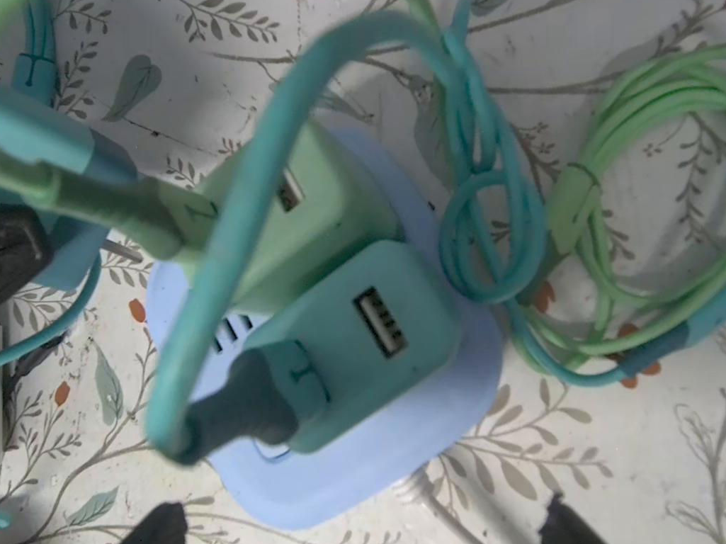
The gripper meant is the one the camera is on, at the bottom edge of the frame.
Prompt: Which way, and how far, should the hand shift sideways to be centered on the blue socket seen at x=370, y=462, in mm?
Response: 3 to the right

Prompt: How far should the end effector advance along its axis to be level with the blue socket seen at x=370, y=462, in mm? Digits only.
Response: 32

